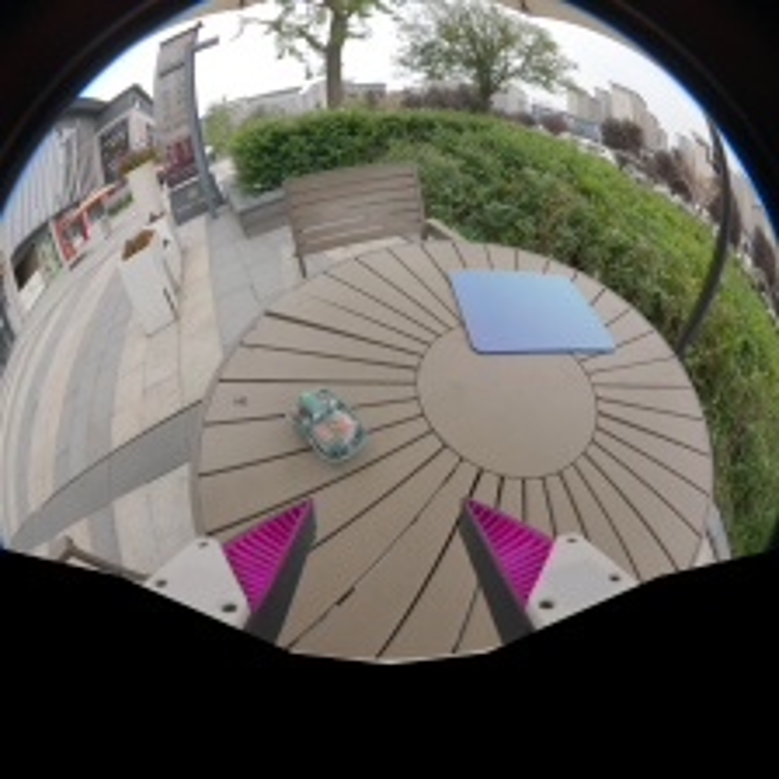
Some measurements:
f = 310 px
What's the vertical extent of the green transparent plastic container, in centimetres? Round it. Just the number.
3
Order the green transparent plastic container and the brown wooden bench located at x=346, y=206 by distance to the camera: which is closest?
green transparent plastic container
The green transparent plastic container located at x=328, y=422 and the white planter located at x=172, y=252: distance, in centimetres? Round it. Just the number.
287
